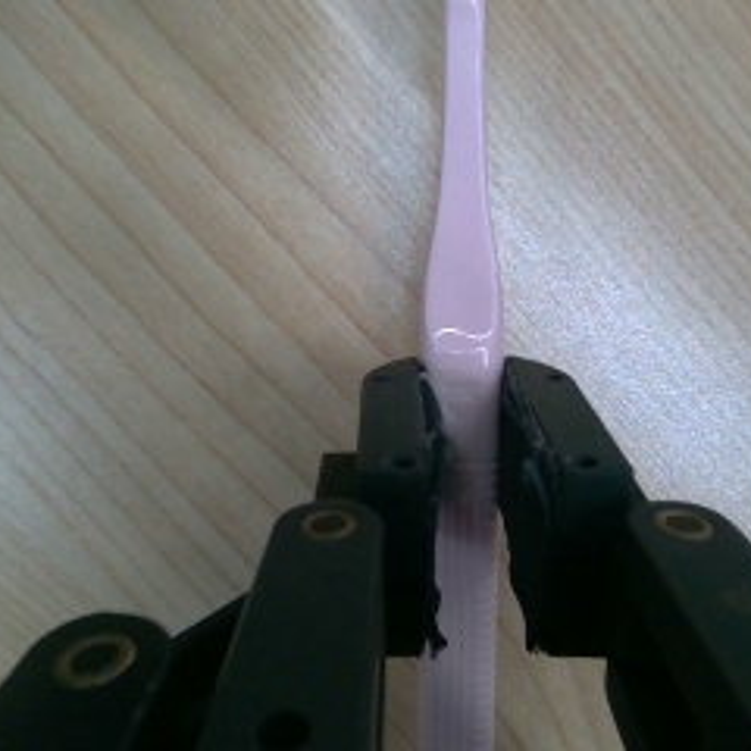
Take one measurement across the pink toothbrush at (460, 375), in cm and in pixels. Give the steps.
True size ≈ 1.0 cm
Edges: (427, 375), (499, 375)
Size in pixels = 499 − 427 = 72 px
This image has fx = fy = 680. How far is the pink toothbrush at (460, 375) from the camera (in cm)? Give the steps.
Depth = focal length × true size ÷ size in pixels = 680 × 1.0 ÷ 72 = 9.4 cm
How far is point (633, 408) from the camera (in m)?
0.125
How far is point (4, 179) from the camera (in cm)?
12.6
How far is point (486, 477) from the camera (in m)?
0.098
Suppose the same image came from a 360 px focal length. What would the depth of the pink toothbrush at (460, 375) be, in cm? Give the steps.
Depth = focal length × true size ÷ size in pixels = 360 × 1.0 ÷ 72 = 5.0 cm
